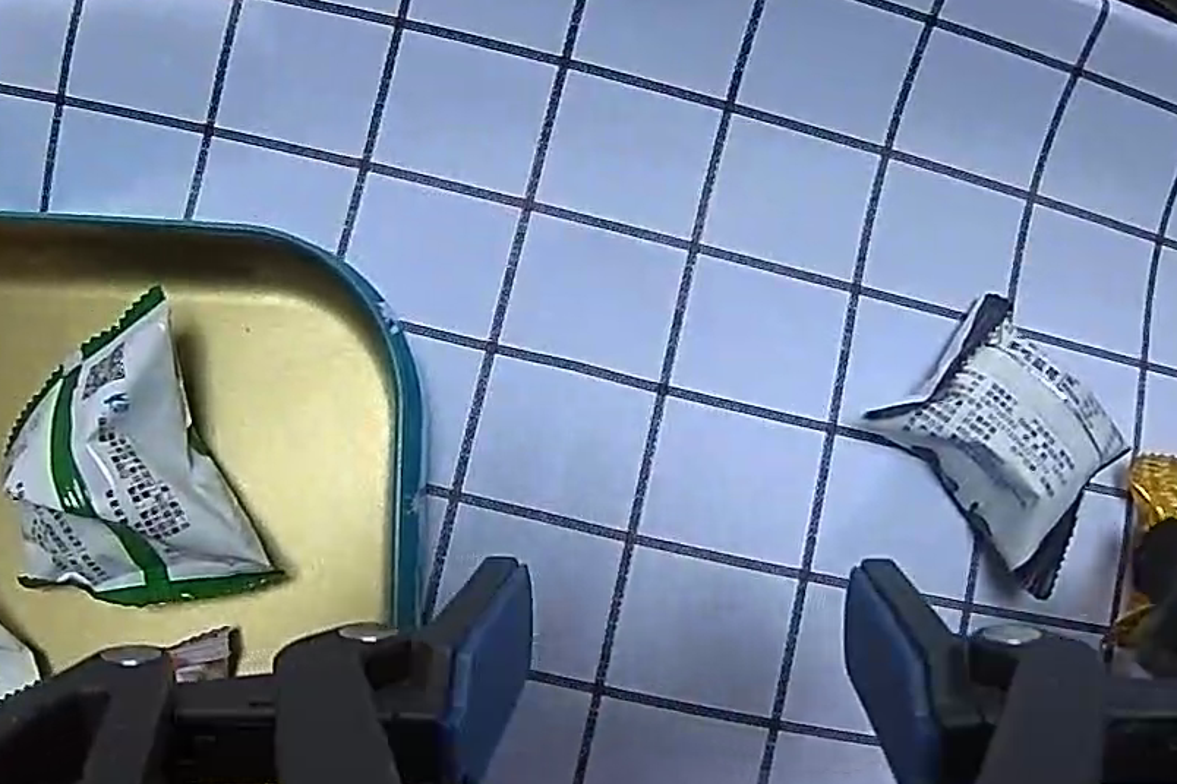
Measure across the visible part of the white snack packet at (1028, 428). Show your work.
Real span ~ 4.1 cm
Opposite edges: (954, 506), (1076, 379)
Span in pixels = sqrt((1076 - 954)**2 + (506 - 379)**2) = 176 px
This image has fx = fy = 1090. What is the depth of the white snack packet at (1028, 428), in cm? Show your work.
Distance = focal length * real span / span in pixels = 1090 * 4.1 / 176 = 25.4 cm
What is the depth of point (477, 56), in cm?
25.3
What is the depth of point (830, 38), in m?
0.257
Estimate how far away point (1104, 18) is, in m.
0.252
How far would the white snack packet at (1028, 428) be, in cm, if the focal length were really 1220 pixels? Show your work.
Distance = focal length * real span / span in pixels = 1220 * 4.1 / 176 = 28.4 cm
